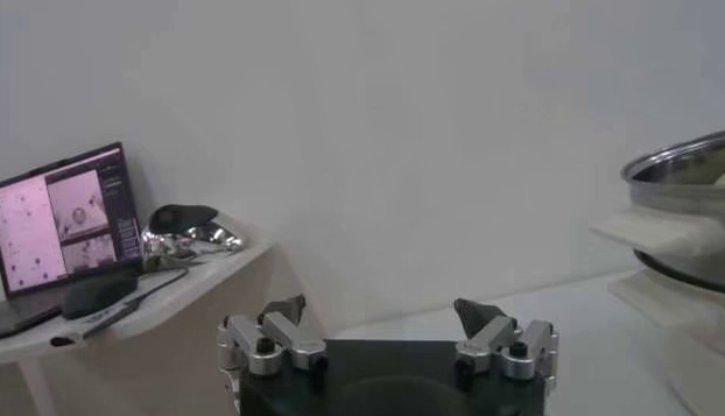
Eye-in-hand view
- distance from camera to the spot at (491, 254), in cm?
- 68 cm
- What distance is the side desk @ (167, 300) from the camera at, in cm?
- 45 cm
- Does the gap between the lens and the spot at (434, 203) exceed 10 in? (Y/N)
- Y
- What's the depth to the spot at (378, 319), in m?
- 0.73 m
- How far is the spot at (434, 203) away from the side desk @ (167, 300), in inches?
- 17 in
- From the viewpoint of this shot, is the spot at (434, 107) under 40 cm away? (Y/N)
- N
